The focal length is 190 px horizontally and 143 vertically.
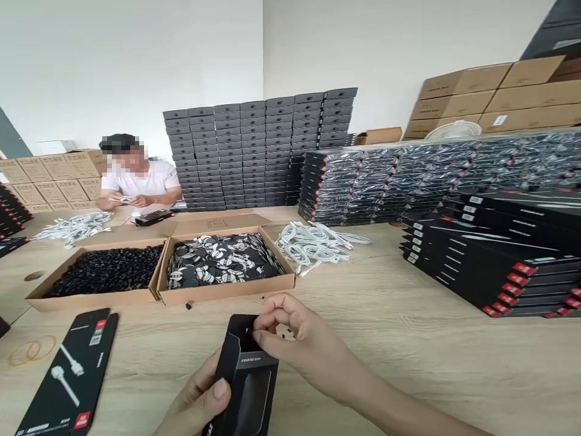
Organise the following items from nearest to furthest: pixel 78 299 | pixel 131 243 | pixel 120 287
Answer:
pixel 78 299
pixel 120 287
pixel 131 243

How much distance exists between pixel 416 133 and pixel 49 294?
3464mm

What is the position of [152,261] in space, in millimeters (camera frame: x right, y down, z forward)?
(-395, 176, 485)

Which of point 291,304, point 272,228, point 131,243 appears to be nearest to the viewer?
point 291,304

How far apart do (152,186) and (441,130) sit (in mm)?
2682

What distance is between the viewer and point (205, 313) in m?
0.390

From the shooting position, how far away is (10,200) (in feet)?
1.943

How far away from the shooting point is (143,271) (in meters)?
0.454

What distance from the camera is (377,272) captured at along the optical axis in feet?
2.004

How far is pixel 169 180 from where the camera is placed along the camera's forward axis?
1041 mm

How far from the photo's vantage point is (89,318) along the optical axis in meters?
0.320

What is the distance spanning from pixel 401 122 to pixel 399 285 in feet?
13.143

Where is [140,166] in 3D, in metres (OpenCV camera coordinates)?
(-0.812, -0.398, 0.878)

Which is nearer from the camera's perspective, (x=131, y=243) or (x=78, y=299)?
(x=78, y=299)

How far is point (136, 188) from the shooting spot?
0.998m

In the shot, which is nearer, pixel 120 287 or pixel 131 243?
pixel 120 287

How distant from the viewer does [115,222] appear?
743 mm

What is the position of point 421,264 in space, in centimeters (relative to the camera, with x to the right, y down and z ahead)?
(29.6, 14.9, 63.0)

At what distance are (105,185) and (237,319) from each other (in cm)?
131.3

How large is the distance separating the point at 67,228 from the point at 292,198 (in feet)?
3.631

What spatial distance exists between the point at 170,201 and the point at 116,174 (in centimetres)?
42.2

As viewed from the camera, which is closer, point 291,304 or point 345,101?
point 291,304

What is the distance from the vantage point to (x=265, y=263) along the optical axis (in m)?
0.542
